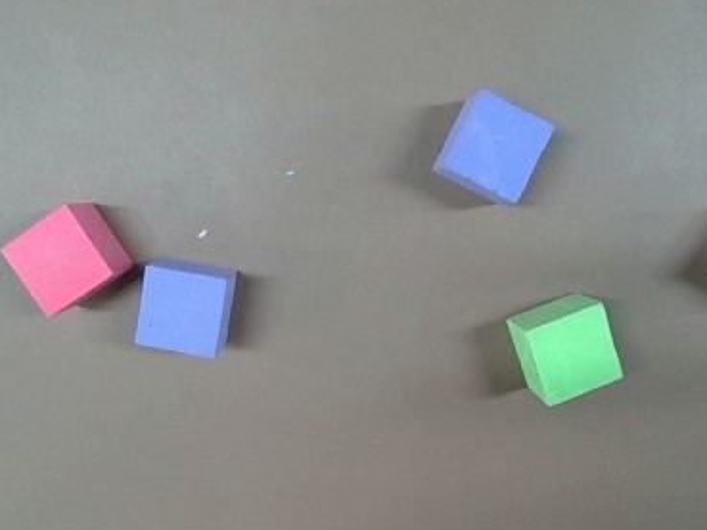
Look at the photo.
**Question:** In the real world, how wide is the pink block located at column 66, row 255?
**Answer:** Roughly 7.5 centimeters

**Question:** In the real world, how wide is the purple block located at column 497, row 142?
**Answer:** Roughly 6.3 centimeters

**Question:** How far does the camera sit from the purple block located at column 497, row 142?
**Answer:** Roughly 51.3 centimeters

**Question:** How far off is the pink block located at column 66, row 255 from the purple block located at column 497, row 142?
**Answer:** Roughly 31.3 centimeters

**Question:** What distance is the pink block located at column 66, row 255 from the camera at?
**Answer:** Roughly 52.7 centimeters

